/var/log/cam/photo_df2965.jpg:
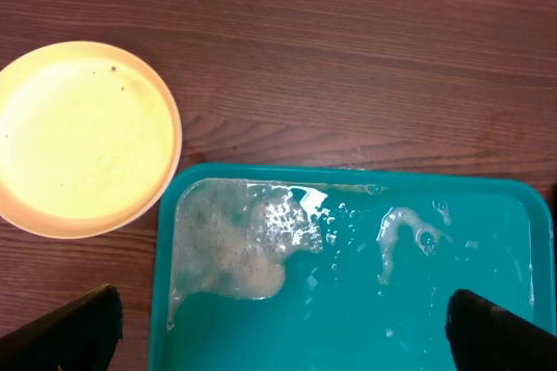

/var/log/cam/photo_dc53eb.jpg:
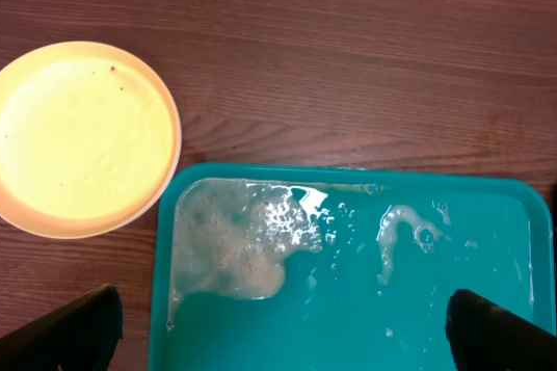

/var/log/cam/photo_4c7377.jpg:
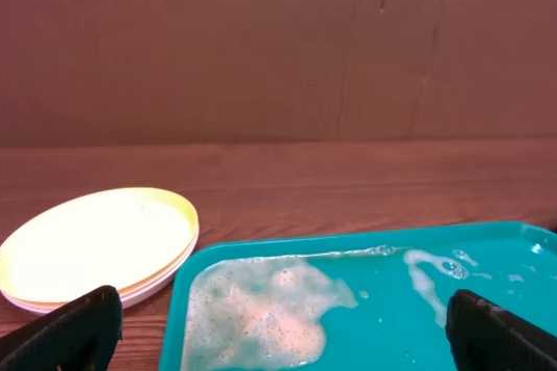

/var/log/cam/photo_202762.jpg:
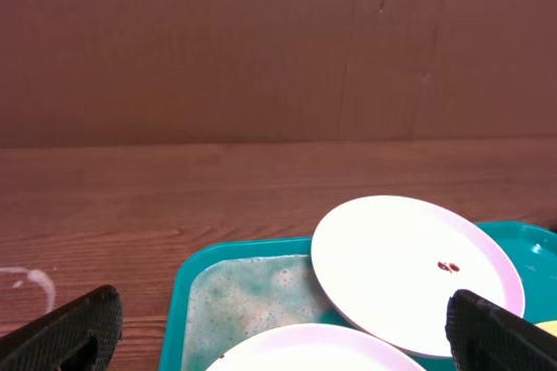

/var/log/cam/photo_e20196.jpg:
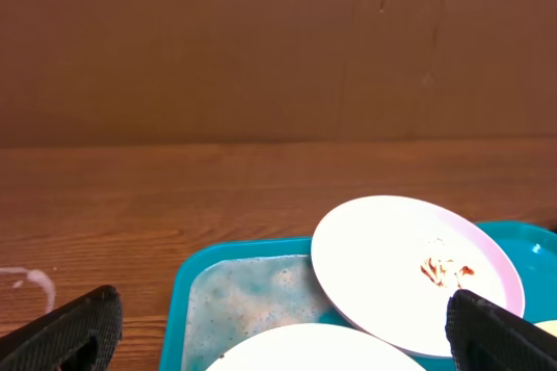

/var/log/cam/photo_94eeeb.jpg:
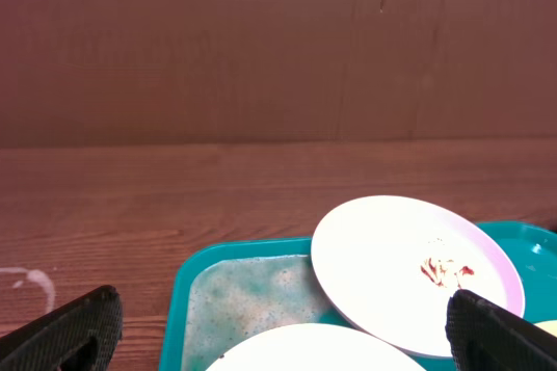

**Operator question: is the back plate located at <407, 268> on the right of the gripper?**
yes

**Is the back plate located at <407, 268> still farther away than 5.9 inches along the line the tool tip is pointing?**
yes

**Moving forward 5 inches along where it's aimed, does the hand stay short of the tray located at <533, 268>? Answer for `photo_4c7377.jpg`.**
yes

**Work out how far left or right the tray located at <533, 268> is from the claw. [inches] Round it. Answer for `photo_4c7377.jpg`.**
right by 10 inches

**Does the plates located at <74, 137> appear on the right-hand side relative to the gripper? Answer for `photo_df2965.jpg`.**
no

